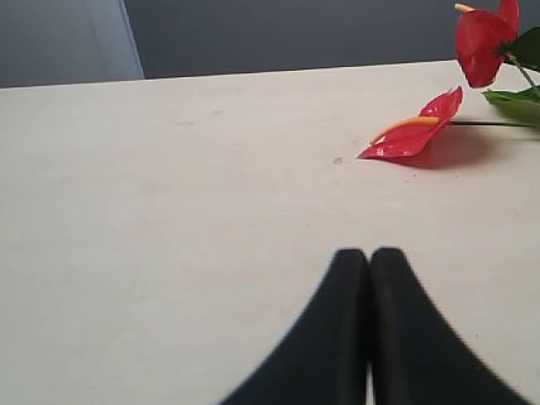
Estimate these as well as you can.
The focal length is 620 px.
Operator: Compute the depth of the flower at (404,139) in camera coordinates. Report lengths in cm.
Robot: About 52.9 centimeters.
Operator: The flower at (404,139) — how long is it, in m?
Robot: Somewhere around 0.088 meters.
